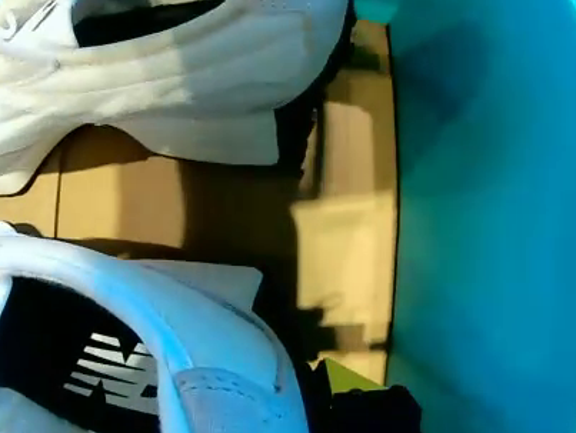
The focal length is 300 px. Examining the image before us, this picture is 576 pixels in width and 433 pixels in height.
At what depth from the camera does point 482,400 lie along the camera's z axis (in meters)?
0.080

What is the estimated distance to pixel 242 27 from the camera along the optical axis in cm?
7.3

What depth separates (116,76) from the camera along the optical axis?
7.9cm

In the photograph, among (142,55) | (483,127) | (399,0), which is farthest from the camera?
(399,0)

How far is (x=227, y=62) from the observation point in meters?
0.087

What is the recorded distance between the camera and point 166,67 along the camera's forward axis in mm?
82

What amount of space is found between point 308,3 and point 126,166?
0.438 feet

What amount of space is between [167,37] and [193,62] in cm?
1.3

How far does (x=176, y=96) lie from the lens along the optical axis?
0.318 feet

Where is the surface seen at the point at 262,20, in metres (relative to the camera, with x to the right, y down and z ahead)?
(-0.008, -0.055, 0.072)

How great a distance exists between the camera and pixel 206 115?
118mm

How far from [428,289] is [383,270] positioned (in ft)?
0.118

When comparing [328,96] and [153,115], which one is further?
[328,96]

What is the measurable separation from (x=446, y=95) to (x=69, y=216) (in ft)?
0.713

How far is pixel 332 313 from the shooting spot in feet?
0.531

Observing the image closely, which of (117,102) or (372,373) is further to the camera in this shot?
(372,373)

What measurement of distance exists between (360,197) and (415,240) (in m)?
0.039

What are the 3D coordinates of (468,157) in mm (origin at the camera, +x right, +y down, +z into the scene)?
(75, -26, 109)

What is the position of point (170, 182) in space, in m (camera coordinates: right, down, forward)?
(-0.065, -0.020, 0.158)

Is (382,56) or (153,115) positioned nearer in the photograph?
(153,115)

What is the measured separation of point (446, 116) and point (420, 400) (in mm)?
142

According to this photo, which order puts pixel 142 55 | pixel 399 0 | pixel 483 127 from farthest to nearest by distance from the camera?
pixel 399 0
pixel 483 127
pixel 142 55

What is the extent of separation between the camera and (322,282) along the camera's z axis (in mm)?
163
